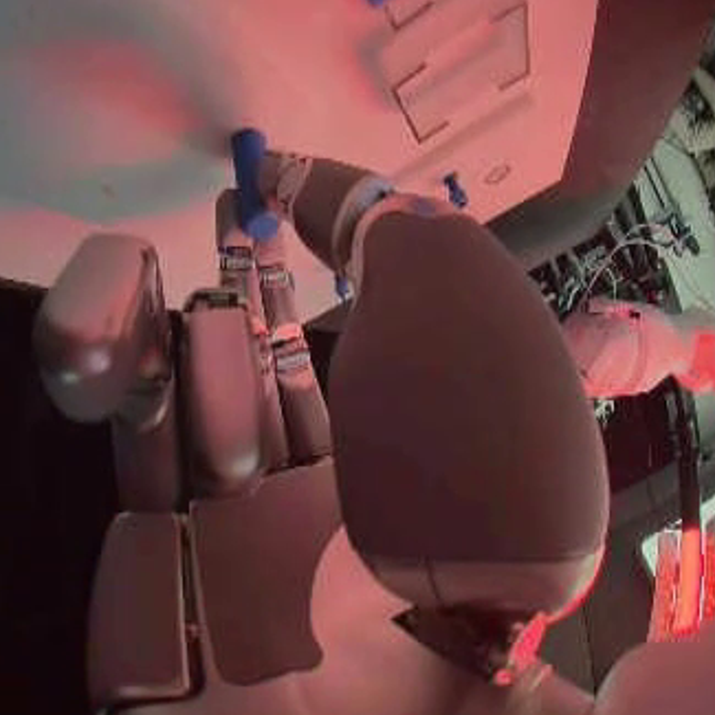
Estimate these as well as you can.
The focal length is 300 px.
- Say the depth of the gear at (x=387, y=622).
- Can't see any gear.
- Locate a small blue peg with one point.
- (x=249, y=172)
